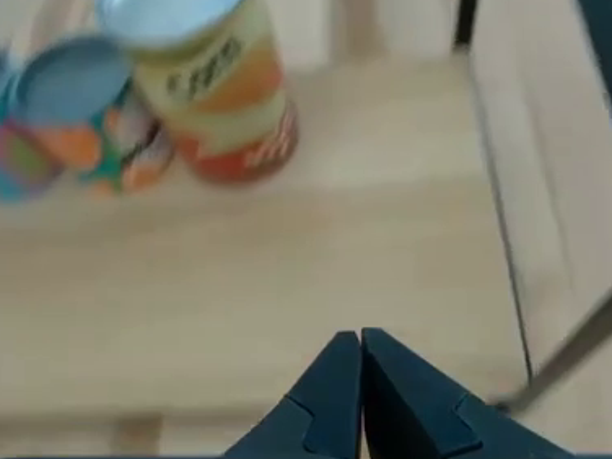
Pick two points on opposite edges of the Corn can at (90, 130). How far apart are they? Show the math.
Real size ≈ 8.1 cm
Edge pixels: (49, 49), (122, 191)
Size in pixels = sqrt((122 - 49)^2 + (191 - 49)^2) = 160 px
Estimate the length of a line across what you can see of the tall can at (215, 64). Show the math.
Real size ≈ 6.2 cm
Edge pixels: (137, 87), (275, 48)
Size in pixels = sqrt((275 - 137)^2 + (87 - 48)^2) = 143 px
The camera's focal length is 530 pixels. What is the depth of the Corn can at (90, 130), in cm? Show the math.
Distance from the camera = focal length * real size / size in pixels = 530 * 8.1 / 160 = 26.8 cm
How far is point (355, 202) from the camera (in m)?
0.27
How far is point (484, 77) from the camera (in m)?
0.35
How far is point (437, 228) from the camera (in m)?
0.25
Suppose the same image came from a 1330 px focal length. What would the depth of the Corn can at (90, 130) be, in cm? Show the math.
Distance from the camera = focal length * real size / size in pixels = 1330 * 8.1 / 160 = 67.3 cm
